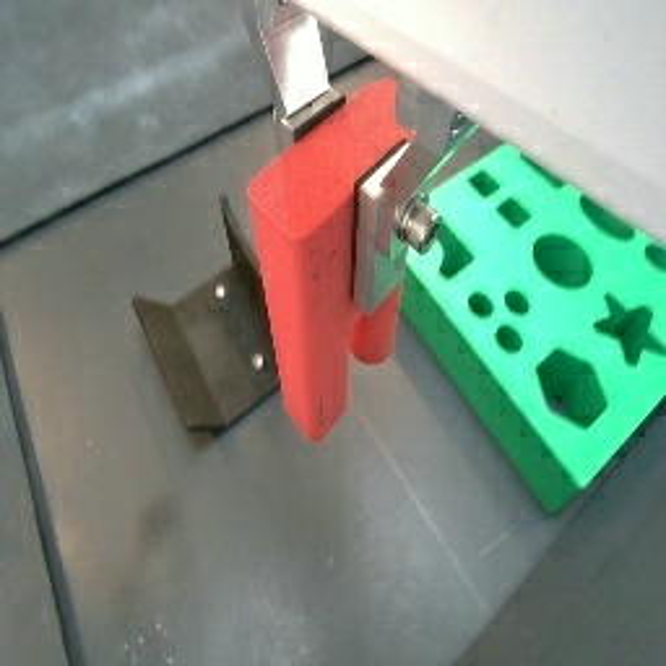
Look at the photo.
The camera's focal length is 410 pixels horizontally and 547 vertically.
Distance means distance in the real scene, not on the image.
### Can you measure the spot at [545, 136] to the spot at [204, 516]?
About 315 mm

### Measure the straight-line distance from the spot at [352, 201] to the spot at [318, 191].
About 10 mm

### Camera-to-spot at [545, 136] range?
About 63 mm

### Are the camera and the spot at [643, 440] more than 100 mm apart? Return a boolean.
True

### the depth at the spot at [318, 191]?
About 118 mm

### What's the depth of the spot at [568, 157] in this frame?
About 62 mm

### Can you tell how much farther the camera is from the spot at [204, 516] than from the spot at [352, 201]?
About 198 mm

